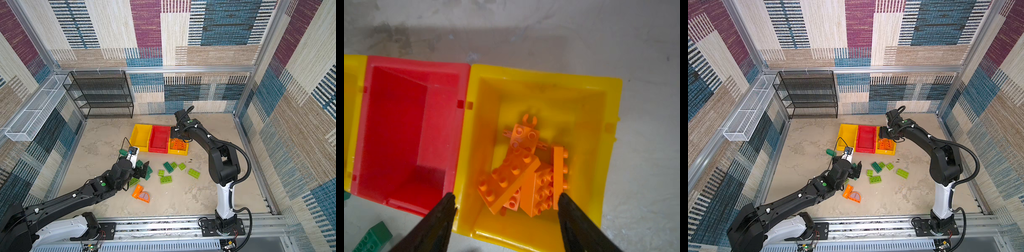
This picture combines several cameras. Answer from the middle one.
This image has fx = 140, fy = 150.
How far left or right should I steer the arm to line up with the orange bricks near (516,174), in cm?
1.3 centimeters right
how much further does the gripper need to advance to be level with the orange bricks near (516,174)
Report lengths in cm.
approx. 5.3 centimeters
